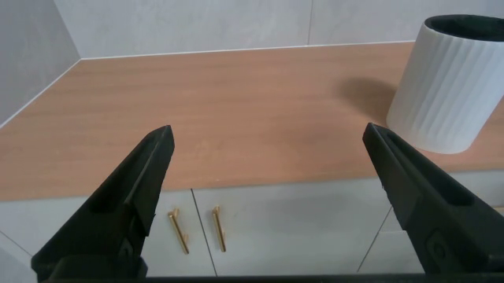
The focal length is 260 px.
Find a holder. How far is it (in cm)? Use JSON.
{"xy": [445, 82], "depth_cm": 39.2}
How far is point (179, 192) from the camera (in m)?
0.43
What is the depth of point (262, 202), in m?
0.48
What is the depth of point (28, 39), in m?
0.66
